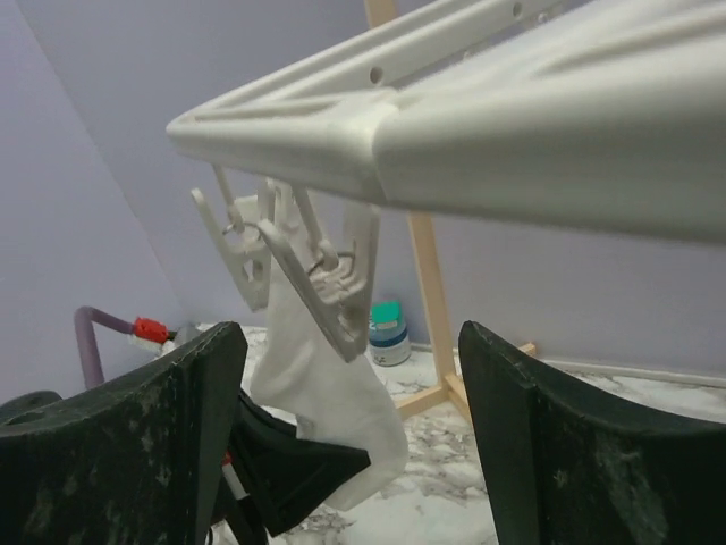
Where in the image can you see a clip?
(323, 284)

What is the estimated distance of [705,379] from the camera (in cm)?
53.4

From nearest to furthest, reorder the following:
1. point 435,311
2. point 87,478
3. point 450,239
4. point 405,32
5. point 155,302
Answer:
point 87,478
point 405,32
point 435,311
point 450,239
point 155,302

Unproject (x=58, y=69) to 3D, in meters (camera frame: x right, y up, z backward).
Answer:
(-0.501, 0.335, -0.713)

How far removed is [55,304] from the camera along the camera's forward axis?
28.74 inches

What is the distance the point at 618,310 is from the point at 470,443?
0.25 metres

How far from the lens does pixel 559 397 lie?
8.1 centimetres

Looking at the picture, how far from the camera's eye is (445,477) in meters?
0.50

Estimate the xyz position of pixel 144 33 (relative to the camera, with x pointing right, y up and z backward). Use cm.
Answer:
(-30.5, 33.3, -60.3)

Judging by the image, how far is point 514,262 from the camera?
1.896 ft

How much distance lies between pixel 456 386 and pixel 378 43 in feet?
1.41

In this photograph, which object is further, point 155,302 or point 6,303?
point 155,302

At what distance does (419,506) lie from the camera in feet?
1.57

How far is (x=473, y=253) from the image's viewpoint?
59.5 cm

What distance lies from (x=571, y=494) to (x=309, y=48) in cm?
55.1

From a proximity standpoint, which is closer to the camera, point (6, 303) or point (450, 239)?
point (450, 239)

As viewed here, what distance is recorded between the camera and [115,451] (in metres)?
0.07

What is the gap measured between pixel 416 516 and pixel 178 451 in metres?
0.44
